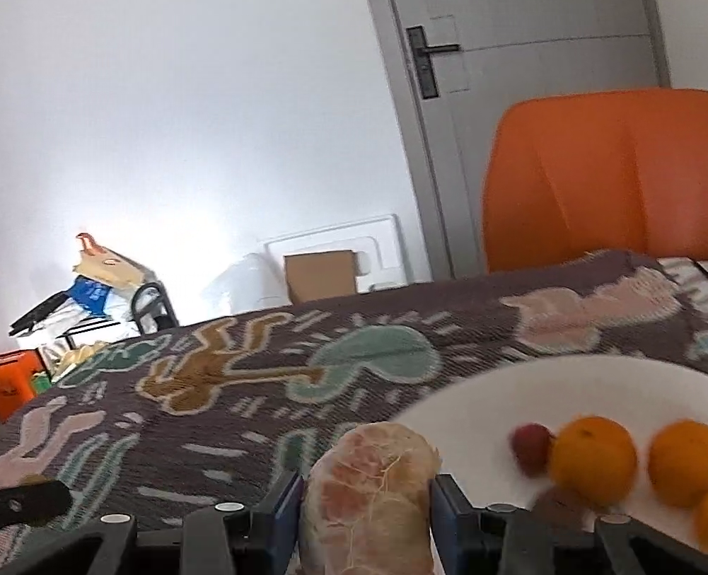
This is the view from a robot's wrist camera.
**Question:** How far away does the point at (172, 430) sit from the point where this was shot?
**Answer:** It's roughly 0.36 m from the lens.

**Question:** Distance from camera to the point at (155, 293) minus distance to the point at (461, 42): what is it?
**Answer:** The point at (155, 293) is 0.43 m farther back.

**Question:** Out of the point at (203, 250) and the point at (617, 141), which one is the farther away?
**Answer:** The point at (203, 250), I'd say.

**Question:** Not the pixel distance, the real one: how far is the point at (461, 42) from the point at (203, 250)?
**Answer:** I get 1.15 m.

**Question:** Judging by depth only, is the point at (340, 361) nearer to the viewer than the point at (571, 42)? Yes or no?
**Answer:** Yes.

